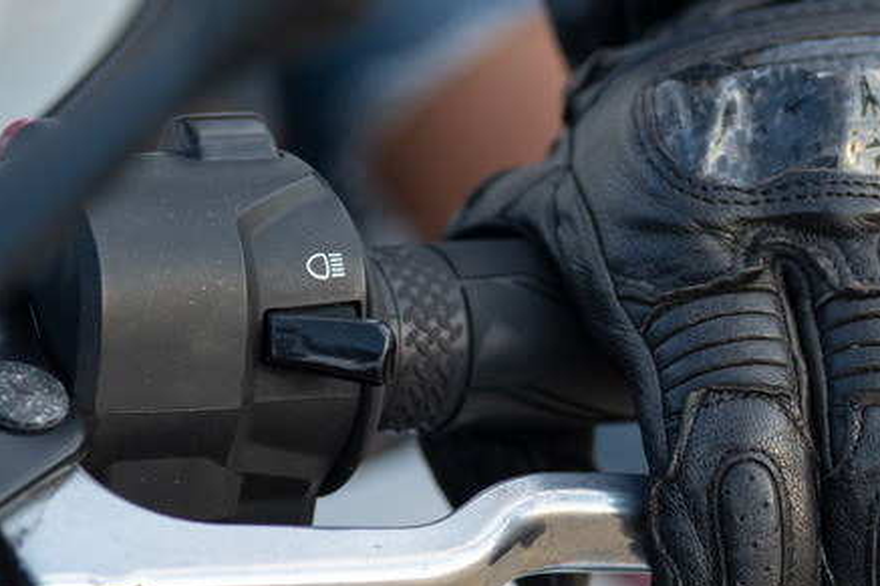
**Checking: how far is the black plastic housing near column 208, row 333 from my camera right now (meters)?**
The distance between the lens and the black plastic housing near column 208, row 333 is 0.431 meters.

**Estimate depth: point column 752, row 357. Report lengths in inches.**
In camera coordinates, point column 752, row 357 has a depth of 18.2 inches.

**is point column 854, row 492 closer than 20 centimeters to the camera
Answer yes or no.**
No

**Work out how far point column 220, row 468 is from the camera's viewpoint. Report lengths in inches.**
Point column 220, row 468 lies at roughly 17.6 inches from the camera.

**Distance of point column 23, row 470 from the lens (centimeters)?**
From the viewpoint of this photo, point column 23, row 470 is 41.0 centimeters away.

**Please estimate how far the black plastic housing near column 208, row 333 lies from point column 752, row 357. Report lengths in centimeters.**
The actual distance between the black plastic housing near column 208, row 333 and point column 752, row 357 is close to 9.9 centimeters.

